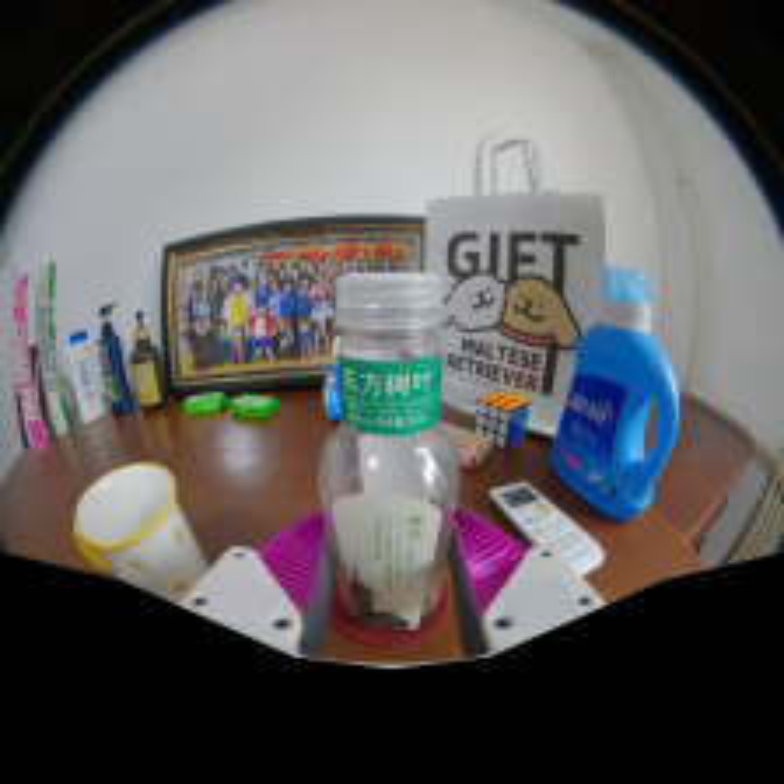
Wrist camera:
- I'm about to grab the small bottle @ (386, 474). How wide is it (cm)? Leave out the unit.
= 4.9
